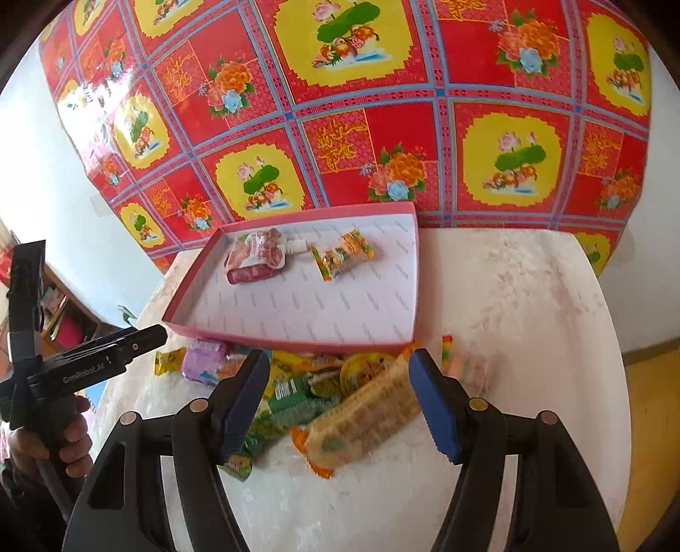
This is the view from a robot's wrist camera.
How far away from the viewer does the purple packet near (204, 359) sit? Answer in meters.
About 0.222 meters.
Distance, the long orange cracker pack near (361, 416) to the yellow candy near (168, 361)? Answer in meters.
About 0.225 meters.
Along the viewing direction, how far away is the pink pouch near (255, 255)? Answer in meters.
About 0.281 meters.
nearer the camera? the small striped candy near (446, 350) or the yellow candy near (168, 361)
The small striped candy.
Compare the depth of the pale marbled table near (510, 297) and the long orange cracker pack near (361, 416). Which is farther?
The pale marbled table.
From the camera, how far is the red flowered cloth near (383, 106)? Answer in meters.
About 0.197 meters.
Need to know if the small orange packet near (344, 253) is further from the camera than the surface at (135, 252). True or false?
False.
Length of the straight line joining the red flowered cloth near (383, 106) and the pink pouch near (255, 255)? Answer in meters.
About 0.205 meters.
